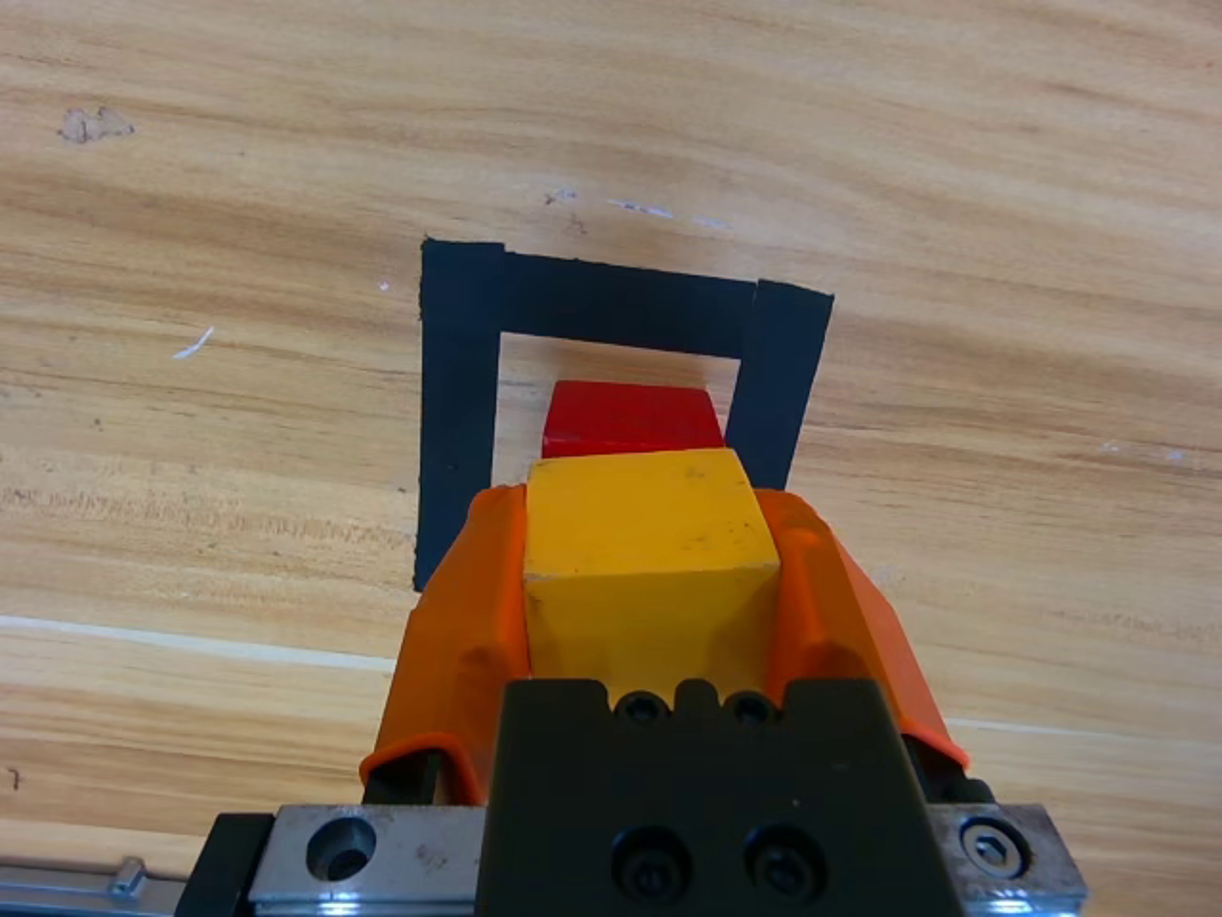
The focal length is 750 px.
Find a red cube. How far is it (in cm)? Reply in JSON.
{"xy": [631, 419], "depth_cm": 17.5}
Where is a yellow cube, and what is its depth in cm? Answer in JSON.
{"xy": [648, 547], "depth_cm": 11.6}
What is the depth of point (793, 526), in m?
0.12
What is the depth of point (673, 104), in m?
0.17
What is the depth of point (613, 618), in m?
0.12
